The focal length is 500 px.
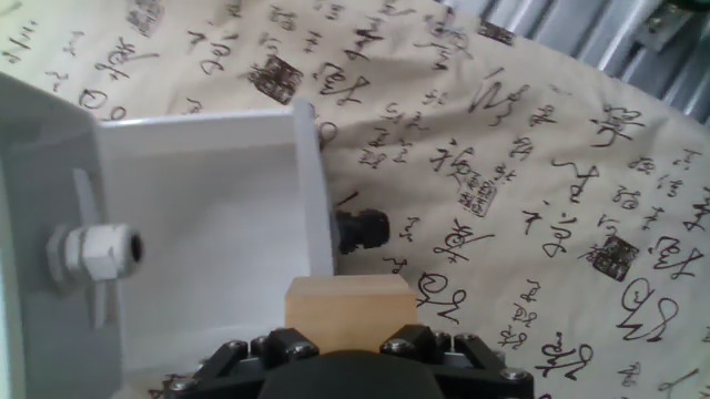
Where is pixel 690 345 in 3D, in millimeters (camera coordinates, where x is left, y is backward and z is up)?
(-268, -405, -121)

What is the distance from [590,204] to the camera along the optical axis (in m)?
0.409

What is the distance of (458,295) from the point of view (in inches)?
15.85

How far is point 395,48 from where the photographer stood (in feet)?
1.243

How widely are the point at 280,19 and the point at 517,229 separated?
0.815 feet

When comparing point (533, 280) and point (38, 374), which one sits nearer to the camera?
point (38, 374)

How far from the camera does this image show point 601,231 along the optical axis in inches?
16.07

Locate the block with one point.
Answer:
(348, 314)

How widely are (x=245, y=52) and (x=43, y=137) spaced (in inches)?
7.38

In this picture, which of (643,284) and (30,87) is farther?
(643,284)

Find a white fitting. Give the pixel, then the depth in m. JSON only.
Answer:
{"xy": [94, 252], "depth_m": 0.231}

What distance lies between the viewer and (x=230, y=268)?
39.5 cm

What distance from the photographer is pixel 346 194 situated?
403 mm

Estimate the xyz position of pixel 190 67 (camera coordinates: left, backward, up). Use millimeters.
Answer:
(134, -401, 102)

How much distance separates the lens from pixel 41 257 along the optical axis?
22.1 cm

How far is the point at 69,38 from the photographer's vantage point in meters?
0.403

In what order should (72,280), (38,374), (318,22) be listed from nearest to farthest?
(38,374) < (72,280) < (318,22)

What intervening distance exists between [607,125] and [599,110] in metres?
0.014

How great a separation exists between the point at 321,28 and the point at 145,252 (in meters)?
0.218
